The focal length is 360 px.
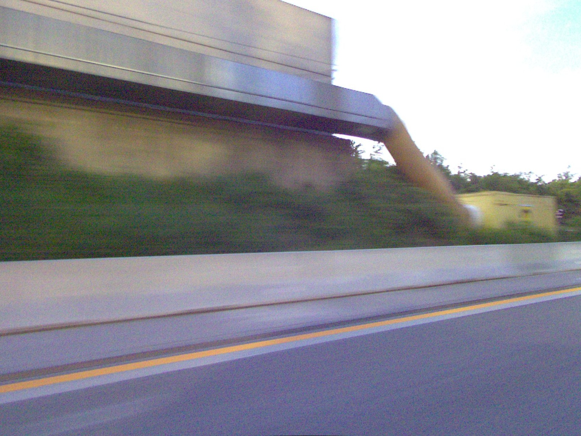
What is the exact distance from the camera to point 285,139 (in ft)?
43.4

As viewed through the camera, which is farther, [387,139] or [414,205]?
[387,139]

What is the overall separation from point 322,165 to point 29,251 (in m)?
9.68

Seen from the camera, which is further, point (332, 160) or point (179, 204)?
point (332, 160)

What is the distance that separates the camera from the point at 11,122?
381 inches

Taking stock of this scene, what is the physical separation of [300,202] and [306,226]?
0.78 metres

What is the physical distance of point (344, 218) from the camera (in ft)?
33.2

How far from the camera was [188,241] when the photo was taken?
319 inches

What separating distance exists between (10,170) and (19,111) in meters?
2.64

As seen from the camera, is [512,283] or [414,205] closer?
[512,283]

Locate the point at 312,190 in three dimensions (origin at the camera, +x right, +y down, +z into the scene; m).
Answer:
(0.79, -0.91, 12.41)

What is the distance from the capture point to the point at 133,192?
8.14 meters

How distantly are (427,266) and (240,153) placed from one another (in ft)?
24.1

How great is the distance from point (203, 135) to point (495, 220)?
14447 millimetres

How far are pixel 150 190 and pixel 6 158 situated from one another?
118 inches

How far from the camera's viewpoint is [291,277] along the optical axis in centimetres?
626

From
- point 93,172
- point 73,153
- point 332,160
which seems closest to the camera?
point 93,172

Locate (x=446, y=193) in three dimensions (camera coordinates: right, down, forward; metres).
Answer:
(7.05, -1.08, 15.83)

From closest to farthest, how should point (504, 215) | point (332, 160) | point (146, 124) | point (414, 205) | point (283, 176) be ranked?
point (146, 124) → point (414, 205) → point (283, 176) → point (332, 160) → point (504, 215)

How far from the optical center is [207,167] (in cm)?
1192

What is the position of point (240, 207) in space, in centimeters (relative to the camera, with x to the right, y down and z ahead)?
(-133, -27, 979)

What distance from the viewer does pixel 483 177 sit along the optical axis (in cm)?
6360

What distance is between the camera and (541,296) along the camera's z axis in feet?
22.6
